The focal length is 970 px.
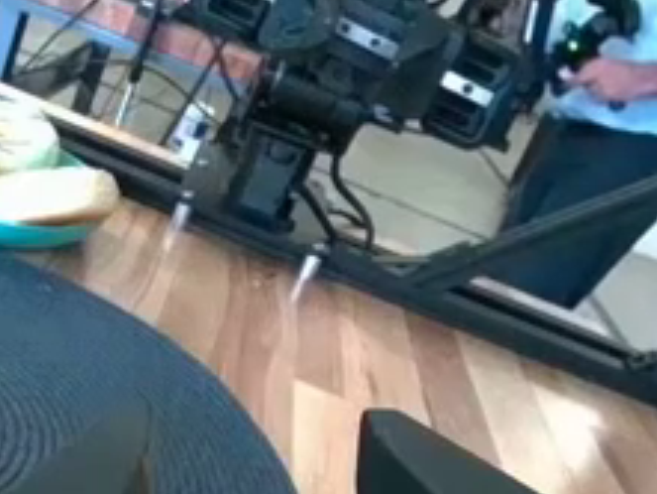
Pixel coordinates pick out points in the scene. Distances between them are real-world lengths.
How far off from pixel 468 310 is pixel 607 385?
0.436ft

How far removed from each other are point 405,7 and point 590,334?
38.5 centimetres

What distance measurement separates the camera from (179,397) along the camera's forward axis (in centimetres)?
48.3

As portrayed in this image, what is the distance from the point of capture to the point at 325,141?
0.760 metres

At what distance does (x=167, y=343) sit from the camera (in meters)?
0.533

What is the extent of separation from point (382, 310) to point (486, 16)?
0.773ft

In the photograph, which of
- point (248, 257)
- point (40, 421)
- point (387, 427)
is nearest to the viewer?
point (387, 427)

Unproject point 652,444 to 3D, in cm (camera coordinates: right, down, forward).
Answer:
(23.1, 14.4, 72.9)

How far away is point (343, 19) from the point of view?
580 millimetres

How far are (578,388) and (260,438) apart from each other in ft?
1.237

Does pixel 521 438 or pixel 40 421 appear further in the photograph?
pixel 521 438

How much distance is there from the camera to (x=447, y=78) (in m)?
0.591

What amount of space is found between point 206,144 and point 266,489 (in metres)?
0.423

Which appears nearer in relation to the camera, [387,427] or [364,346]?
[387,427]

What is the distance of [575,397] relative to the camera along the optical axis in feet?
2.485

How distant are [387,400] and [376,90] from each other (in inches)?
7.34

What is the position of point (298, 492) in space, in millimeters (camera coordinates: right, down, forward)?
(-15, 116, 455)

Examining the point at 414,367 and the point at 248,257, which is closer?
the point at 414,367

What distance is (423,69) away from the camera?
0.571 meters

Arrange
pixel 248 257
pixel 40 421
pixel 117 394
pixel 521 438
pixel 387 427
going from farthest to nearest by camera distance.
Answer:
pixel 248 257 > pixel 521 438 > pixel 117 394 > pixel 40 421 > pixel 387 427

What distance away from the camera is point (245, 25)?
0.582m

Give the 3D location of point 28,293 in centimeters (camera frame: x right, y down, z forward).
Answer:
(-16.6, 2.5, 51.6)

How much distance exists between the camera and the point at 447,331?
771mm
